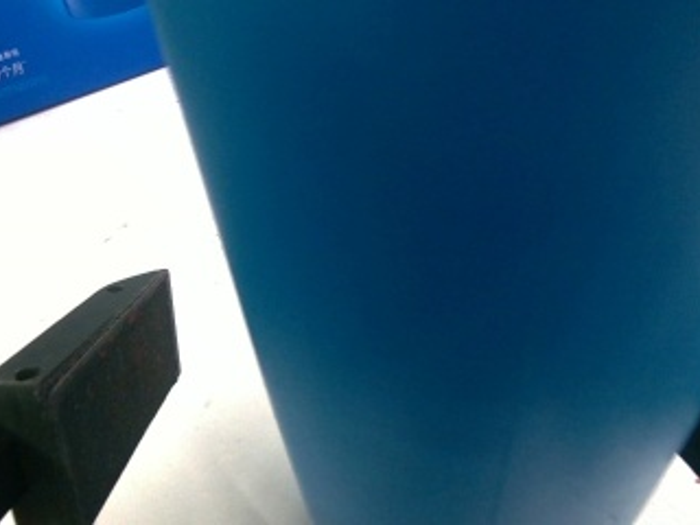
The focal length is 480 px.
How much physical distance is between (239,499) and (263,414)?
24 mm

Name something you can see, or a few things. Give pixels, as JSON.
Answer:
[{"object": "blue bottle", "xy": [495, 239]}]

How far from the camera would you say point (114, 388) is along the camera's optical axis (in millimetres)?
72

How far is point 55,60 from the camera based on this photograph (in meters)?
0.32

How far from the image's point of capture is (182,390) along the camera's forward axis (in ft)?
0.47

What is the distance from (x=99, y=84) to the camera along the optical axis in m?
0.35

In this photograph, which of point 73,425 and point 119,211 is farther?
point 119,211

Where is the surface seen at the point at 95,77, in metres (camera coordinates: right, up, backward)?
(-0.186, 0.135, -0.343)

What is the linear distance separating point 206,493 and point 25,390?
0.250 feet

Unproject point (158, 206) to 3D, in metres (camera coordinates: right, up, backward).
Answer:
(-0.090, 0.026, -0.223)

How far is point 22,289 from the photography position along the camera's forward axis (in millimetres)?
185

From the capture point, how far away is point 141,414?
0.08m

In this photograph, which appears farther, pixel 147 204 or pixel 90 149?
pixel 90 149

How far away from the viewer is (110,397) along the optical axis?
0.07m

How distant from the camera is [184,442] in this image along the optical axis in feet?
0.43

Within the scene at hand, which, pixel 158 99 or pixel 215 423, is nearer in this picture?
pixel 215 423

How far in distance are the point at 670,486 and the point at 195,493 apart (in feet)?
0.38

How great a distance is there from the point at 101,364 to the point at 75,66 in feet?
1.11
